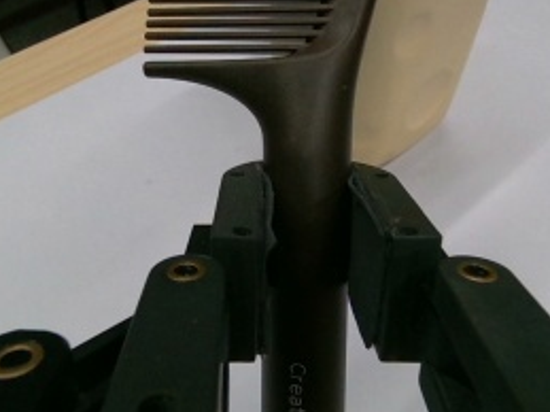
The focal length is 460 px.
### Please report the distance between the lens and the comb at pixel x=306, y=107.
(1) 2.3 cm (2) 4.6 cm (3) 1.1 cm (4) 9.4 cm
(4) 9.4 cm

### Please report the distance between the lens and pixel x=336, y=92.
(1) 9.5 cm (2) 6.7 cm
(1) 9.5 cm

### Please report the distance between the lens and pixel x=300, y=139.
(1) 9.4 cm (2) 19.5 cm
(1) 9.4 cm

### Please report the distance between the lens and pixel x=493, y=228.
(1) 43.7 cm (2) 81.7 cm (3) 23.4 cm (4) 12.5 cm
(3) 23.4 cm

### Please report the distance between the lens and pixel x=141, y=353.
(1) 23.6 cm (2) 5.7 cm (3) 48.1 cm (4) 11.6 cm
(2) 5.7 cm

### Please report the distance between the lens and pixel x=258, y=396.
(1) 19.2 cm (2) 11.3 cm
(1) 19.2 cm

